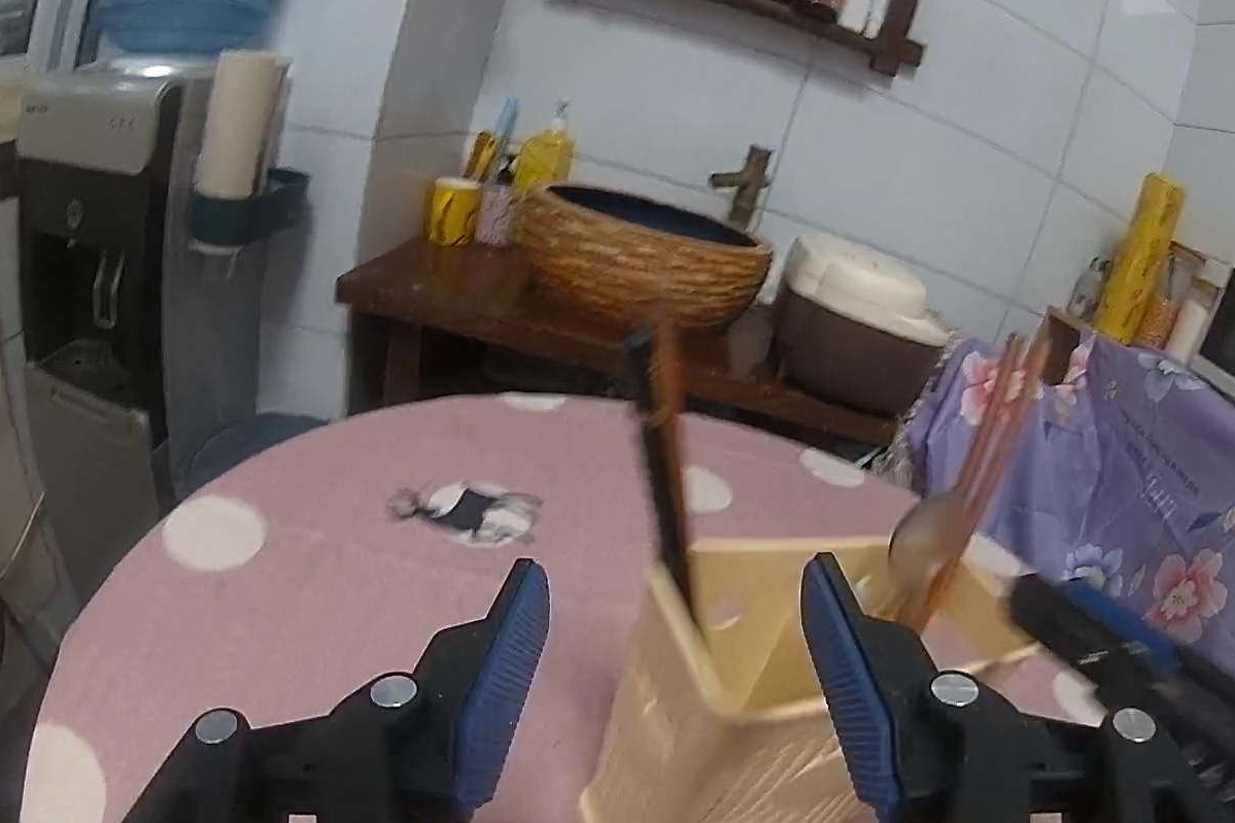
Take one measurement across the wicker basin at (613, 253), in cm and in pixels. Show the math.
Physical span ≈ 34.7 cm
Edge pixels: (519, 228), (755, 297)
Apparent span = √((755 - 519)² + (297 - 228)²) = 246 px
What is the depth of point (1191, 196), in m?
0.99
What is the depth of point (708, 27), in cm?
102.0
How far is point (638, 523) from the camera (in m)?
0.47
